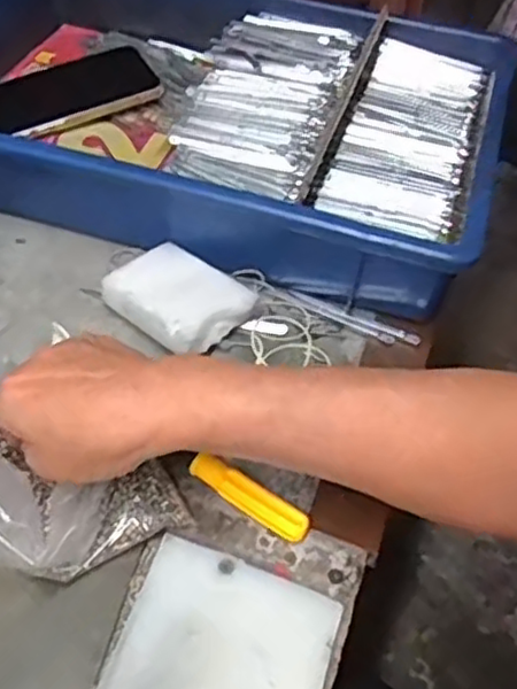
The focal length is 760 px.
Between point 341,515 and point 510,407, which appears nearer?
point 510,407

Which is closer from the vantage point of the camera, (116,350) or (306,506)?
(116,350)

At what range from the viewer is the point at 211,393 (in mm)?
332

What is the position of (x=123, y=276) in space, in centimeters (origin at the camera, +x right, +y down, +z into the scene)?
(-8.6, -4.4, 47.7)

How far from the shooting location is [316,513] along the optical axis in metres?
0.41

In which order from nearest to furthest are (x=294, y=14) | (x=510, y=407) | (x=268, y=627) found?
(x=510, y=407)
(x=268, y=627)
(x=294, y=14)

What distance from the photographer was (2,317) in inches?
18.90

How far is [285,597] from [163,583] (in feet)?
0.19

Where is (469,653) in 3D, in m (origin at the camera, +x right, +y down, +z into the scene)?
(0.269, 0.395, 1.009)

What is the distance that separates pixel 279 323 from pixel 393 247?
9.1 cm

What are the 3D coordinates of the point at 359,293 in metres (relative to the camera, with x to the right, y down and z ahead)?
(0.066, -0.034, 0.498)

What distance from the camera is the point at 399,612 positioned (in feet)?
3.41

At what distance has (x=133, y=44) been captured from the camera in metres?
0.65

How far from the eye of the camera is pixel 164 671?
0.34 m

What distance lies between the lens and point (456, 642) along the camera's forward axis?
1015 mm

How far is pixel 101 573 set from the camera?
37.7 centimetres

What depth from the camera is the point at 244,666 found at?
13.62 inches

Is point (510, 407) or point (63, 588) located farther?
point (63, 588)

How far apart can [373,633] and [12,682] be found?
30.42 inches

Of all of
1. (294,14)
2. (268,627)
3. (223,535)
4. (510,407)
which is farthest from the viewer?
(294,14)

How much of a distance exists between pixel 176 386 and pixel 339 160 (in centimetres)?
25.7

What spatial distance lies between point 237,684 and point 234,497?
0.09 meters

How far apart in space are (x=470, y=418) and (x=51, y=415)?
18.1 centimetres
